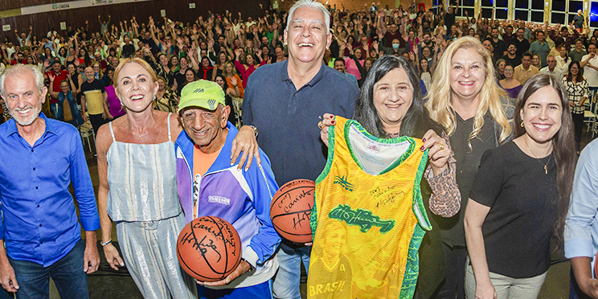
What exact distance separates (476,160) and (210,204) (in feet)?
5.19

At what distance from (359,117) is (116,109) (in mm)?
7252

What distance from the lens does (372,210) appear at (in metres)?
2.97

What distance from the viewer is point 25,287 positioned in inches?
144

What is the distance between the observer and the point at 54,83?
513 inches

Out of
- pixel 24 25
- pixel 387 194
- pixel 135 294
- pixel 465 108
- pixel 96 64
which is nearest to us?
pixel 387 194

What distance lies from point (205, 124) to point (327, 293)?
1165 millimetres

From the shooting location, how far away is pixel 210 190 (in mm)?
3286

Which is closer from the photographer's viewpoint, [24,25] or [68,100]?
[68,100]

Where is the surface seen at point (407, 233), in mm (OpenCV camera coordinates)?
(566, 436, 2952)

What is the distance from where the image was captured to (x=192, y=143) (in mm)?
3394

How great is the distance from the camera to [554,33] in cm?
2307

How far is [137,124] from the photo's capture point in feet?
11.7

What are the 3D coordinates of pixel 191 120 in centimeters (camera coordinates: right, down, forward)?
(-59, -15, 320)

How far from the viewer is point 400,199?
2910 mm

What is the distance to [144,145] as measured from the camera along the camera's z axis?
11.6 ft

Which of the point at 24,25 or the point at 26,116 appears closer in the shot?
the point at 26,116

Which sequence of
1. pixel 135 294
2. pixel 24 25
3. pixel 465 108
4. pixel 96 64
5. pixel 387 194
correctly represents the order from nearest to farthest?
pixel 387 194 → pixel 465 108 → pixel 135 294 → pixel 96 64 → pixel 24 25

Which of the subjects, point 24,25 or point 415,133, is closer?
point 415,133

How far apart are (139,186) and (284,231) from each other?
0.99 m

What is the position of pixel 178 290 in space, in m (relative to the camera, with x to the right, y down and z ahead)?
(-0.80, 0.94, 3.79)

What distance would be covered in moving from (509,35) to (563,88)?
15.3 m

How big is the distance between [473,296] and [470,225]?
1.54 feet
